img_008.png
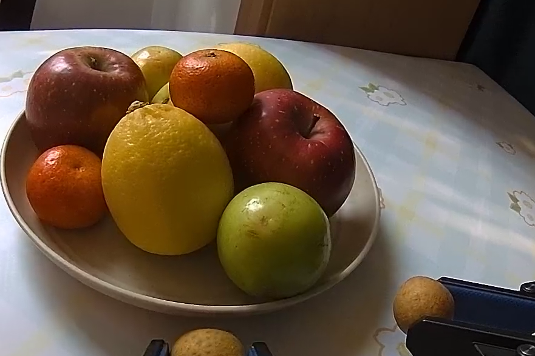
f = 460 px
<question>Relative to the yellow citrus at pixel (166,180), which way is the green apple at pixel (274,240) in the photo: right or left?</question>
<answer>Right.</answer>
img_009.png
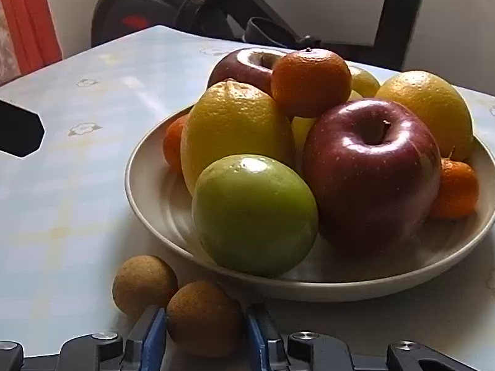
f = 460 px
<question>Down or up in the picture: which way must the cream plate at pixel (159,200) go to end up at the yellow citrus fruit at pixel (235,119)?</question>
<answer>Up.</answer>
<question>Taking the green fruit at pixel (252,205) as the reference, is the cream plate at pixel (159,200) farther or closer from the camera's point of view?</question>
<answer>Farther.</answer>
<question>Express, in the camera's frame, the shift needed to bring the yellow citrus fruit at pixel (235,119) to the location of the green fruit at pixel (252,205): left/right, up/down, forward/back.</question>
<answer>Right by 0.3cm, down by 3.8cm and back by 3.8cm.</answer>
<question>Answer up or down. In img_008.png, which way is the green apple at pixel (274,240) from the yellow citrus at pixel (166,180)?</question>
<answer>Down.</answer>
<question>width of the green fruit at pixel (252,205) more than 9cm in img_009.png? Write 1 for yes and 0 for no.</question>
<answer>0</answer>
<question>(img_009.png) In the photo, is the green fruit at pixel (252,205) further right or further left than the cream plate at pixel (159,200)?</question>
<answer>Right.</answer>
